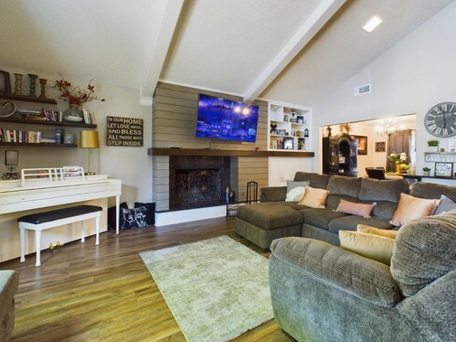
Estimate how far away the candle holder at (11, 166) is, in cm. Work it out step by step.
Edge pixels: (10, 149), (10, 179)
Real size ≈ 38.6 cm
Size in the image = 179 - 149 = 30 px
Focal length ≈ 240 px
Depth = focal length × real size / size in the image = 240 × 38.6 / 30 = 308.8 cm
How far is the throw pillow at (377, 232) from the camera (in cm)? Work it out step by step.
Edge pixels: (356, 228), (397, 234)
Real size ≈ 27.2 cm
Size in the image = √((397 - 356)² + (234 - 228)²) = 41 px
Depth = focal length × real size / size in the image = 240 × 27.2 / 41 = 159.2 cm
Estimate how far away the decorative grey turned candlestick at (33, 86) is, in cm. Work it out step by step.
Edge pixels: (33, 74), (31, 96)
Real size ≈ 32.0 cm
Size in the image = √((33 - 31)² + (96 - 74)²) = 22 px
Depth = focal length × real size / size in the image = 240 × 32.0 / 22 = 349.1 cm
